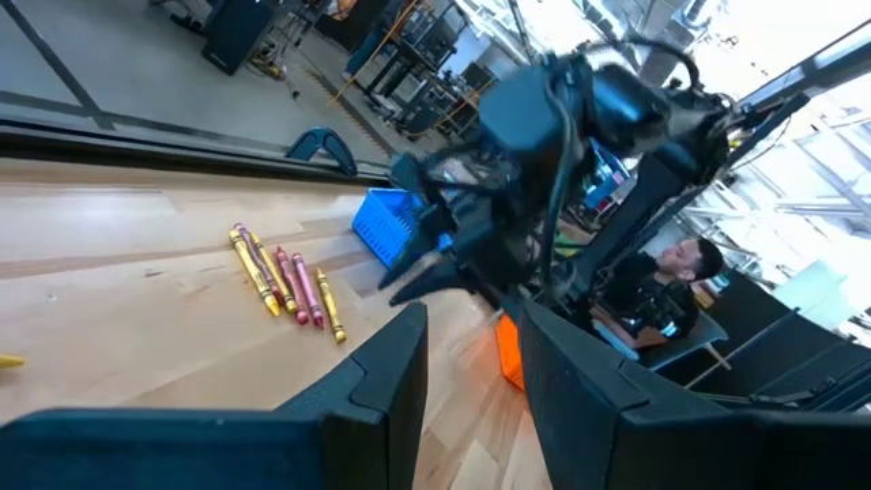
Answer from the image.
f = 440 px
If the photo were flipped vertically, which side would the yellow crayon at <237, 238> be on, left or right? left
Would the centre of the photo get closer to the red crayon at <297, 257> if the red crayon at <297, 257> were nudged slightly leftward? no
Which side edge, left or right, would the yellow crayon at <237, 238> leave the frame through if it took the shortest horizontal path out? left
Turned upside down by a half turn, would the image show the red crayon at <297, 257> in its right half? yes
